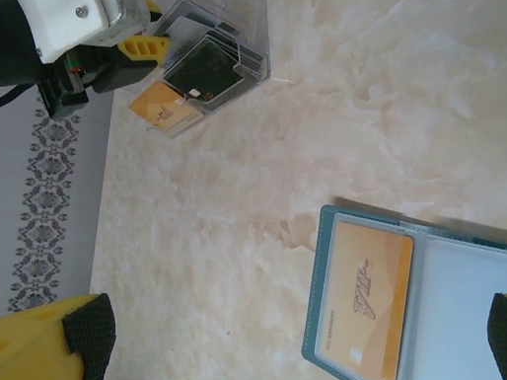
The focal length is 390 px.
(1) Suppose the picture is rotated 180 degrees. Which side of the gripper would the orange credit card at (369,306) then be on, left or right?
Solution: Left.
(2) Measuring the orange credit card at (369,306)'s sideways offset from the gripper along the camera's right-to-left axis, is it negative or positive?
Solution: Negative.
